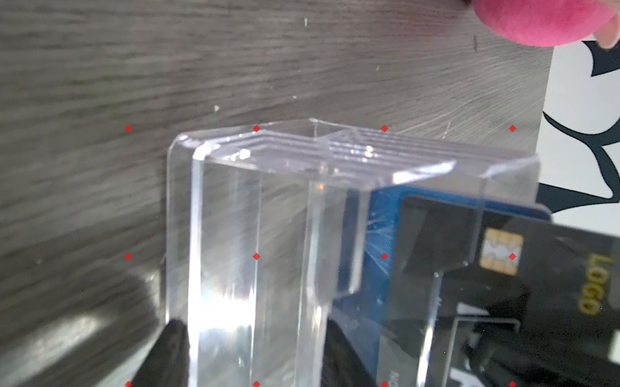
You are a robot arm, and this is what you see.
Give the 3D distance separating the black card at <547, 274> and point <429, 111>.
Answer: It comes to 13.2 cm.
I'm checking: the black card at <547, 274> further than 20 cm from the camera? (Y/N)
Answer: N
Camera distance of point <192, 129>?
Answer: 9.4 cm, roughly.
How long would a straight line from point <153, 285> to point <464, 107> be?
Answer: ~24.2 cm
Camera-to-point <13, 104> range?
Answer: Roughly 5.9 cm.
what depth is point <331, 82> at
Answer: Roughly 13.8 cm.
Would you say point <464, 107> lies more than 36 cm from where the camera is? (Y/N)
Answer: N
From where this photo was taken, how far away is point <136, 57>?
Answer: Roughly 7.5 cm.
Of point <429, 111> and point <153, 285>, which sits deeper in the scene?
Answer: Point <429, 111> is further away.
